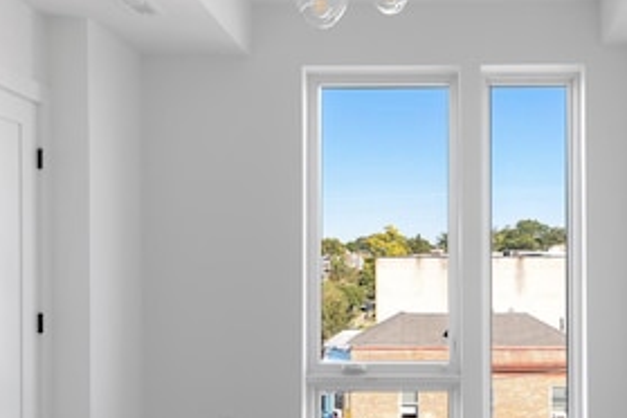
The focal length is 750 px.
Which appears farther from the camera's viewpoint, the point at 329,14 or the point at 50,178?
the point at 50,178

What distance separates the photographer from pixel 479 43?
13.5 ft

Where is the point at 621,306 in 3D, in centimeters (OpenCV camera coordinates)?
(167, 53, 384)

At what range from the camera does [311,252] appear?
4.35m

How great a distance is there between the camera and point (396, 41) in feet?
13.7

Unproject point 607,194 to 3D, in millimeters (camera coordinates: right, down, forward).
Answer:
(1597, -81, 3906)

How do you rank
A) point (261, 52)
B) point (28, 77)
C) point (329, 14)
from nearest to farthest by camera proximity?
1. point (329, 14)
2. point (28, 77)
3. point (261, 52)

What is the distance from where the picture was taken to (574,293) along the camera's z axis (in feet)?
13.3

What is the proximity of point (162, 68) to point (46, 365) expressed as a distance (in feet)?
5.65

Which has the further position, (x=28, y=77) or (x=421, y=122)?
(x=421, y=122)

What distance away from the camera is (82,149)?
3738 millimetres

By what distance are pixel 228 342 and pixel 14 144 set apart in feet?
4.76

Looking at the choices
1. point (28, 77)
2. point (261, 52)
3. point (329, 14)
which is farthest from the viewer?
point (261, 52)

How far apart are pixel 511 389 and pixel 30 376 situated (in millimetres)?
2484

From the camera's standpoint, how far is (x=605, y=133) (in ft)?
13.0

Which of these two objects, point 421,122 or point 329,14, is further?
point 421,122

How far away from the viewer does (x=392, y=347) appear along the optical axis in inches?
167

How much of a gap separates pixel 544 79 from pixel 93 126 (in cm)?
242

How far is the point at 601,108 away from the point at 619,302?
3.46ft

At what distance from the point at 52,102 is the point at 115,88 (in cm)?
38

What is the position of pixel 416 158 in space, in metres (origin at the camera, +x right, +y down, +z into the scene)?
(0.61, -0.28, 4.32)

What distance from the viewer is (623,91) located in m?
3.96

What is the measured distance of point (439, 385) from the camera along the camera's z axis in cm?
413
